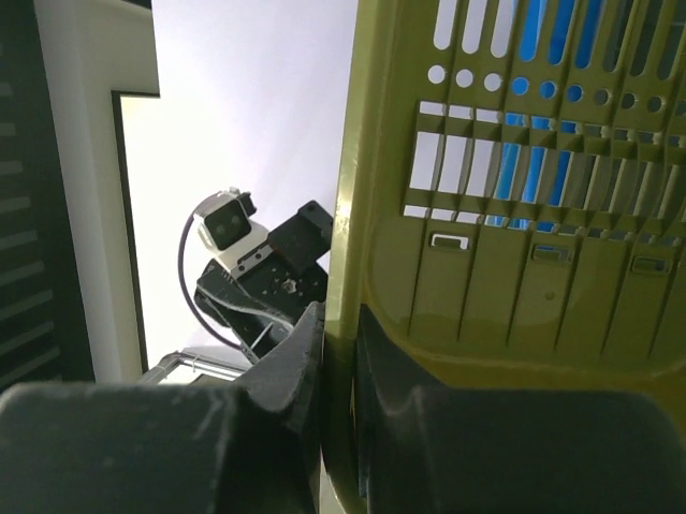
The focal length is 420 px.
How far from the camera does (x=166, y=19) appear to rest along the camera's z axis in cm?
84.0

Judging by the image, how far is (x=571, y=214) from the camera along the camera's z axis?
0.24m

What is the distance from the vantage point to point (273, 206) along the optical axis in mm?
881

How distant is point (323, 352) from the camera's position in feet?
0.32

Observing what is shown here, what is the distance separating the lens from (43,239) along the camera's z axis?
2562mm

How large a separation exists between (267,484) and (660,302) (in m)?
0.28

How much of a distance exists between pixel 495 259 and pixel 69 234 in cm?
306.4

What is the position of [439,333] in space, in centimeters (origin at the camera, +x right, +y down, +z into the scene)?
(5.8, 4.6, 25.0)

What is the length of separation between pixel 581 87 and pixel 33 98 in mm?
2903

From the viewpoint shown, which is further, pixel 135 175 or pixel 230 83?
pixel 135 175

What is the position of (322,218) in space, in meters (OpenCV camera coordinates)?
(-0.020, -0.038, 0.411)

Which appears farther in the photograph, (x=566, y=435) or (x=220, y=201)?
(x=220, y=201)

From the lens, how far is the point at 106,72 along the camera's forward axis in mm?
2388

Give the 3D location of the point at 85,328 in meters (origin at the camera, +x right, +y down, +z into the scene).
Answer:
(-1.768, 0.493, 2.842)

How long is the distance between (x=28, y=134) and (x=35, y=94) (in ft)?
0.73

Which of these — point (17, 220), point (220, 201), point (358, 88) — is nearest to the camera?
point (358, 88)

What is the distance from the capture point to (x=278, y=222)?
88.6 centimetres

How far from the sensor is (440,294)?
0.808 ft

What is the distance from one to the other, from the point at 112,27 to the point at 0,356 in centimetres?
205.6

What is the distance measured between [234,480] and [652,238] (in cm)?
28.0

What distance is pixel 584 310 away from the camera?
24.8 centimetres

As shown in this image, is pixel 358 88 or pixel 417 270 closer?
pixel 358 88

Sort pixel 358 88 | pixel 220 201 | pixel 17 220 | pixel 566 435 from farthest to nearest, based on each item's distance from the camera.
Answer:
pixel 17 220 → pixel 220 201 → pixel 358 88 → pixel 566 435
